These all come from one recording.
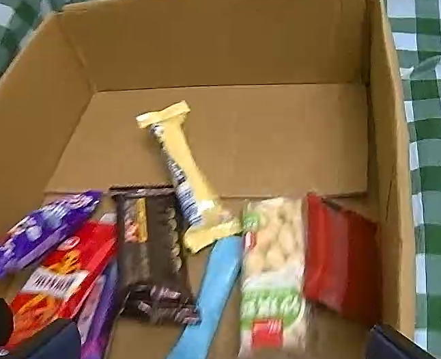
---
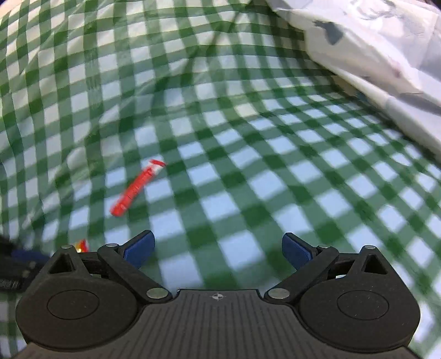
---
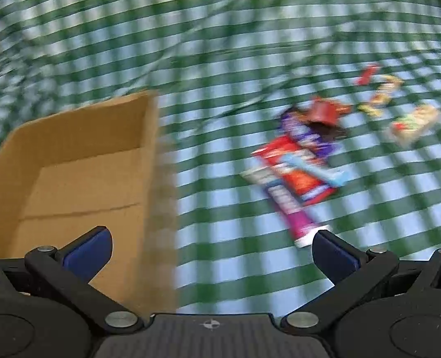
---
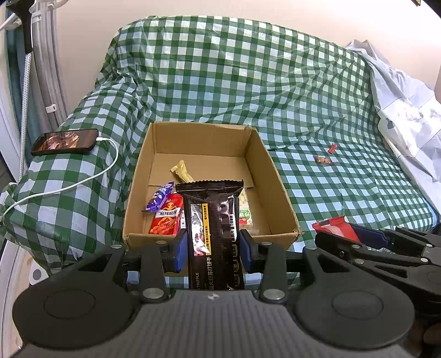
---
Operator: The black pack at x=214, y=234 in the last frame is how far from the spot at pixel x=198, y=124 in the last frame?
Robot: Around 0.422 meters, point to point.
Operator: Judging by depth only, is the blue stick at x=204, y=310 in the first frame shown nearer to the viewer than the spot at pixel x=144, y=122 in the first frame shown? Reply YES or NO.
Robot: YES
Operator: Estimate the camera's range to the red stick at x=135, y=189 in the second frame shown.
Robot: 0.248 meters.
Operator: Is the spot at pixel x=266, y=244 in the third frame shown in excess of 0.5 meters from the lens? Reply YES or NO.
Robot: NO
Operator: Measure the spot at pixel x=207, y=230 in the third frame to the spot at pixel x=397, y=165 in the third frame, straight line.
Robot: It comes to 0.293 meters.
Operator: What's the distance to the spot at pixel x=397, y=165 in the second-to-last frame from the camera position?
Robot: Around 0.407 meters.
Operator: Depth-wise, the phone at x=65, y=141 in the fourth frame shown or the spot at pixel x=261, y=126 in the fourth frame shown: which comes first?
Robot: Closer: the phone at x=65, y=141 in the fourth frame shown
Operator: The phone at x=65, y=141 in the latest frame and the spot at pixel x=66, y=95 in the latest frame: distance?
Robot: Somewhere around 0.769 meters.
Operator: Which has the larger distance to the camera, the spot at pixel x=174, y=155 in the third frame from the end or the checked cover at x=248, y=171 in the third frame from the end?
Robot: The spot at pixel x=174, y=155 in the third frame from the end, by depth.
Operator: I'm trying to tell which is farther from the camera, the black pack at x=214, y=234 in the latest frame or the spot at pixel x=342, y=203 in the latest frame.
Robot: The spot at pixel x=342, y=203 in the latest frame is more distant.
